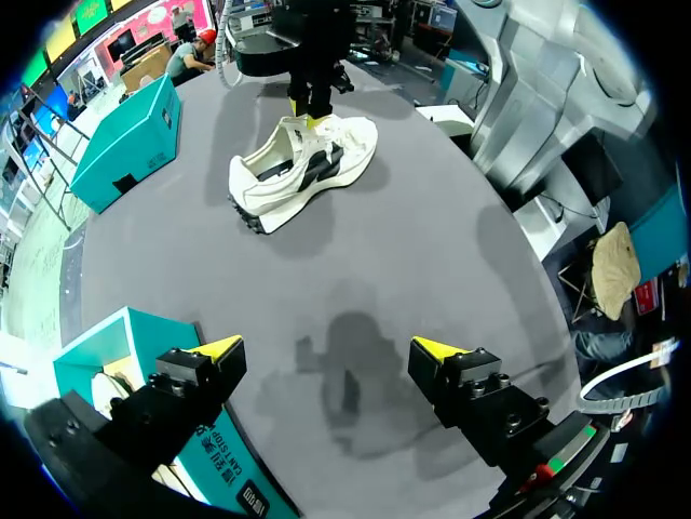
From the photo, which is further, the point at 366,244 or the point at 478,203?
the point at 478,203

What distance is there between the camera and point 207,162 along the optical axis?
1.304 feet

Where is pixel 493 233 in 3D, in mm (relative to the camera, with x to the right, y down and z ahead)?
(292, -48, 354)

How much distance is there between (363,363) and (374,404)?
6.1cm

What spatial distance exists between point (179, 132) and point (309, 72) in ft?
1.676

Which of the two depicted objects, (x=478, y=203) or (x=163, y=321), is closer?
(x=163, y=321)

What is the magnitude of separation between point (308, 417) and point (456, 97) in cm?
149.5

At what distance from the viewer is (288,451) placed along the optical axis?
22.5 centimetres

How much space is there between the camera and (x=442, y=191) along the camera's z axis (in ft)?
1.251

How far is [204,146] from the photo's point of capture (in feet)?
1.371

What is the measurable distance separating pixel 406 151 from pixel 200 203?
0.414m

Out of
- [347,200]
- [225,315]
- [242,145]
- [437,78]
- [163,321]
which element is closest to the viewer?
[163,321]

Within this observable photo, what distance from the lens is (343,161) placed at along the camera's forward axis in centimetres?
33.9

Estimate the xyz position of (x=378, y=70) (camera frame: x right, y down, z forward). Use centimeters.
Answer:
(47.0, -218.4, 196.3)

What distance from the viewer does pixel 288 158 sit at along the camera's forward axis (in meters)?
0.336

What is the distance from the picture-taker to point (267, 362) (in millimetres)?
273

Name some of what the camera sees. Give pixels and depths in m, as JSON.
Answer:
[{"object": "shoe", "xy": [302, 172], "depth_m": 0.291}]

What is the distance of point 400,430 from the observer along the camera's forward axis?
24.1 cm
